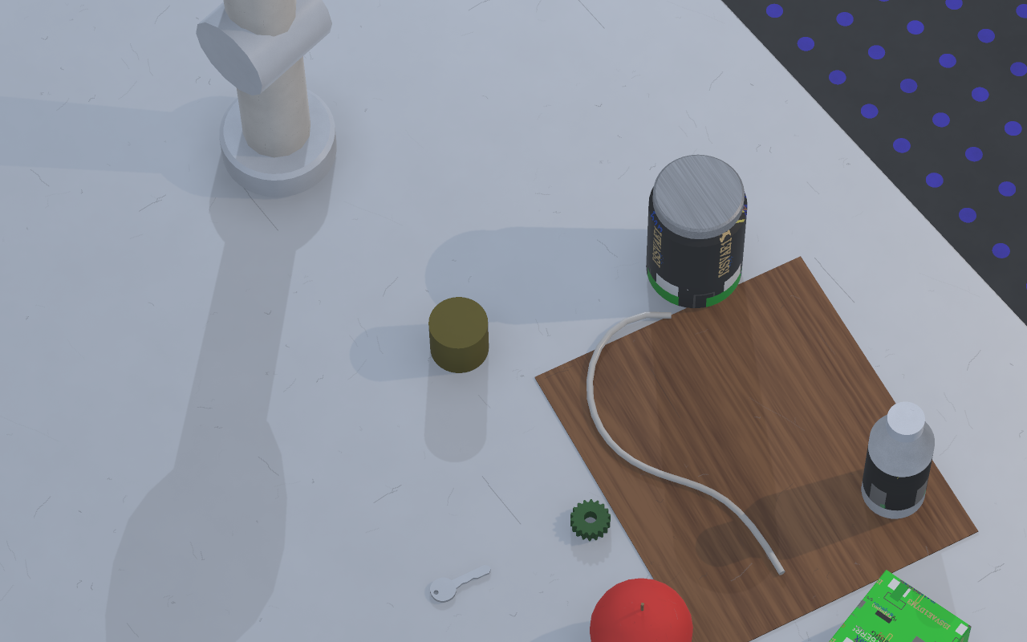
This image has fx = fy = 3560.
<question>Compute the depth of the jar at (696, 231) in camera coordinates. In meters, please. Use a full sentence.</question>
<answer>Measured from the camera, the jar at (696, 231) is 2.90 m away.</answer>
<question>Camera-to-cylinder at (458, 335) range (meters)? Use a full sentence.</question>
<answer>The distance from the camera to the cylinder at (458, 335) is 2.95 m.</answer>
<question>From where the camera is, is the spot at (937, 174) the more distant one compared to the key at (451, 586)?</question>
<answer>yes</answer>
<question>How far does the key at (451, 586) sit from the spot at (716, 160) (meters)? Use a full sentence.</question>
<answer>Measured point to point, the spot at (716, 160) and the key at (451, 586) are 0.41 m apart.</answer>
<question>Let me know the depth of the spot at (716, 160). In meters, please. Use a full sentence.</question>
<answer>The camera sees the spot at (716, 160) at a depth of 2.93 m.</answer>
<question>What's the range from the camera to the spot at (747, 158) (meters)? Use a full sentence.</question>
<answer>The z-distance from the camera to the spot at (747, 158) is 3.09 m.</answer>
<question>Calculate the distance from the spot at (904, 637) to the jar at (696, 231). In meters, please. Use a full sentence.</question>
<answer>The Euclidean distance from the spot at (904, 637) to the jar at (696, 231) measures 0.38 m.</answer>
